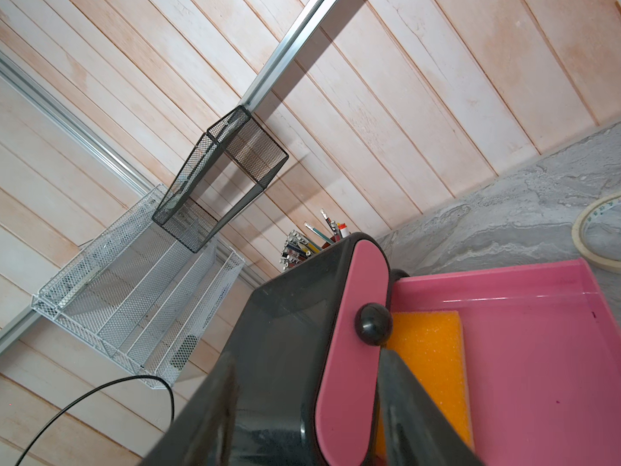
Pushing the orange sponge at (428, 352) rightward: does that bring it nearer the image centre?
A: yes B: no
B: no

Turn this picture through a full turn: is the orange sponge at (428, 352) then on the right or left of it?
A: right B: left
A: right

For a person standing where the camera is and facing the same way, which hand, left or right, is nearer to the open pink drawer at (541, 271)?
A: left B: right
B: right

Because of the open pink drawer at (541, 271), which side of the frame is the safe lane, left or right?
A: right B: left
B: left

